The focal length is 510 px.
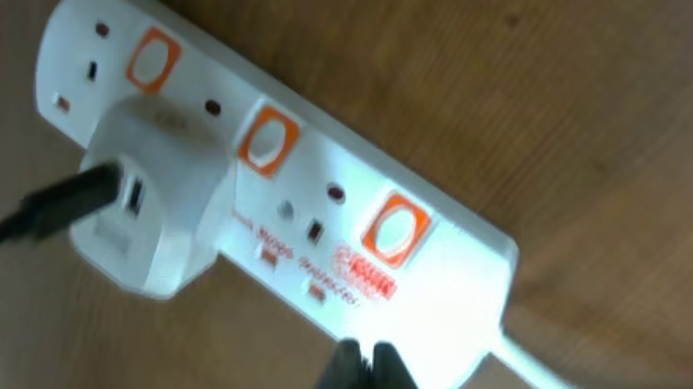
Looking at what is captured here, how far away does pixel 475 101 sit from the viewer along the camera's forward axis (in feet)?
0.580

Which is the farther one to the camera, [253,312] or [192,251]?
[253,312]

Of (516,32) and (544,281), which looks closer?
(516,32)

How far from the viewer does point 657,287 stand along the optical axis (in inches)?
6.75

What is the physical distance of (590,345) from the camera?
0.188 metres

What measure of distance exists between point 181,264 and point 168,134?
0.047 metres

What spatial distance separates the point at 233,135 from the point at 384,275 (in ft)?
0.243

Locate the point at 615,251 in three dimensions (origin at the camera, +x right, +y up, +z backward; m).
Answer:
(0.094, -0.020, -0.174)

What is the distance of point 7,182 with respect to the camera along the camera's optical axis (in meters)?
0.305

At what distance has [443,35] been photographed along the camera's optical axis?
0.174 meters

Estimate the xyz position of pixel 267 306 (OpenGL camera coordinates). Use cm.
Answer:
(-3.7, -5.4, -24.9)

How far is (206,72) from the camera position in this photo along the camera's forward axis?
18.8 cm

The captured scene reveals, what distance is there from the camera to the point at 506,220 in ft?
0.608

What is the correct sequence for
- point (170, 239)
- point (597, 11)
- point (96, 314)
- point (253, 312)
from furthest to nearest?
point (96, 314)
point (253, 312)
point (170, 239)
point (597, 11)

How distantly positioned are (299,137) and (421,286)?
0.068 metres

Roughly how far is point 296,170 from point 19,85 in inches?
7.39

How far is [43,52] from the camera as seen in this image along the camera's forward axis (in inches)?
8.54

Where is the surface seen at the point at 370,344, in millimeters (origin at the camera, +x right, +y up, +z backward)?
(9, -57, -197)

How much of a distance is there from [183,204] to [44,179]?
0.533ft

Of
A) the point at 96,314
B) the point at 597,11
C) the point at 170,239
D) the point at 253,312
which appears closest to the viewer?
the point at 597,11

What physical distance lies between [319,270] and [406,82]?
0.077 metres

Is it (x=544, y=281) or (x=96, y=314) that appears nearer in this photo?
(x=544, y=281)

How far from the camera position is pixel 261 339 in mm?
257
